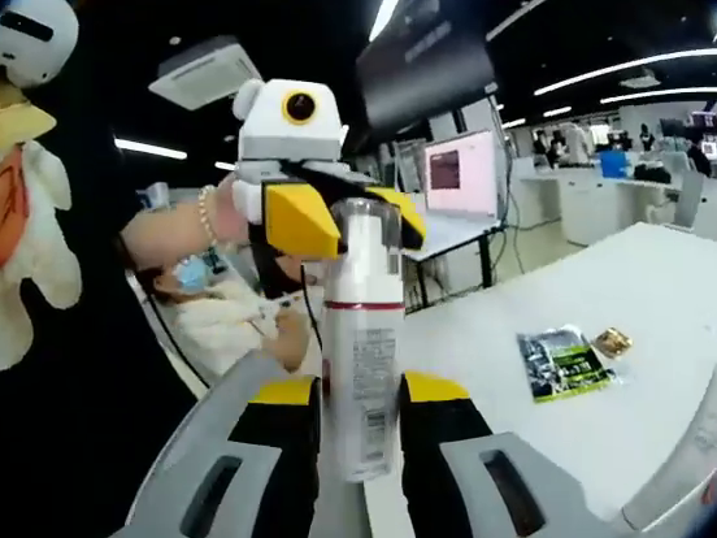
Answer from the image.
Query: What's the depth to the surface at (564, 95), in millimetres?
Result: It's 3225 millimetres away.
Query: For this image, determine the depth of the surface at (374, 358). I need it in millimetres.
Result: That's 98 millimetres.
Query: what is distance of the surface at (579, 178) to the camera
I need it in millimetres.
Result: About 1973 millimetres from the camera.
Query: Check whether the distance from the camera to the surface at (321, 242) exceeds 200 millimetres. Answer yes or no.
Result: No.
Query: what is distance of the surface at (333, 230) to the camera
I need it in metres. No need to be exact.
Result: Roughly 0.09 metres.
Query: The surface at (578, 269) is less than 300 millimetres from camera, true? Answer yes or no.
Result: No.
